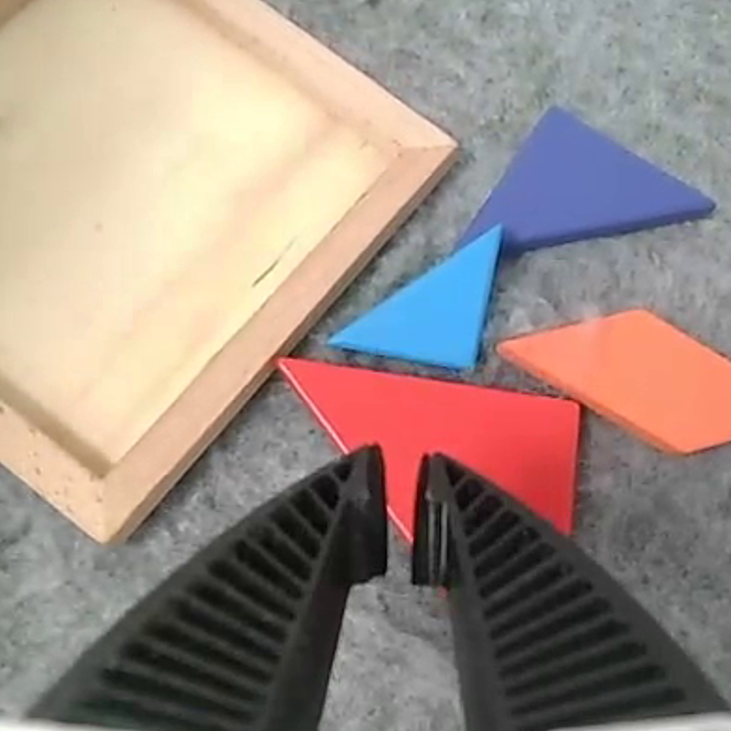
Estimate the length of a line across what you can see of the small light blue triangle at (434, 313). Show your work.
Real span ≈ 2.3 cm
Endpoints: (413, 282), (469, 366)
Apparent span = √((469 - 413)² + (366 - 282)²) = 101 px
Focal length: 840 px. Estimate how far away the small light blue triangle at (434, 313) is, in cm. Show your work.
Depth = focal length · real span / apparent span = 840 · 2.3 / 101 = 19.1 cm
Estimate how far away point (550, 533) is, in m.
0.11
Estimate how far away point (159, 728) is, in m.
0.08
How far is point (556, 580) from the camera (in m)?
0.10
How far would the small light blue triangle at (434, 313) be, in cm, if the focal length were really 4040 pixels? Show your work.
Depth = focal length · real span / apparent span = 4040 · 2.3 / 101 = 92.0 cm
